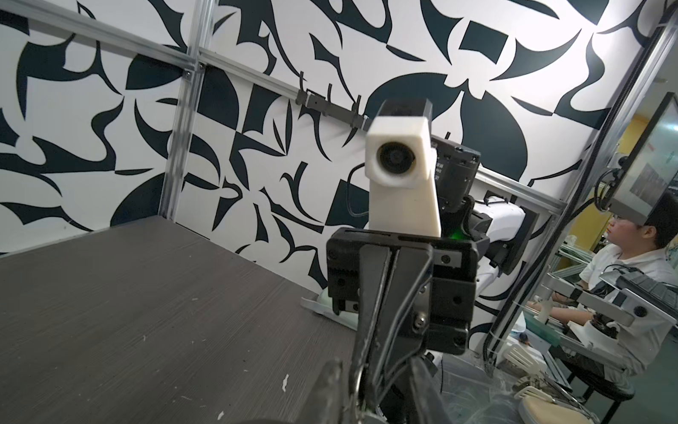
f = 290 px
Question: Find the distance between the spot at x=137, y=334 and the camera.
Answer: 52.7 cm.

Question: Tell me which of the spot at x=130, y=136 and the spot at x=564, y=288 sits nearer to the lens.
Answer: The spot at x=564, y=288.

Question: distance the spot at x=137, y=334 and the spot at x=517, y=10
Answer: 96.8 cm.

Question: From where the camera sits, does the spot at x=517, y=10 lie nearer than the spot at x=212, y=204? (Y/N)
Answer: Y.

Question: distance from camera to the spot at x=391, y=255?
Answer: 17.4 cm.

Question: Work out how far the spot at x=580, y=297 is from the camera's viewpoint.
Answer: 63.2 cm.

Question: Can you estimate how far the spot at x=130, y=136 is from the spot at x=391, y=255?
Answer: 82.6 cm.

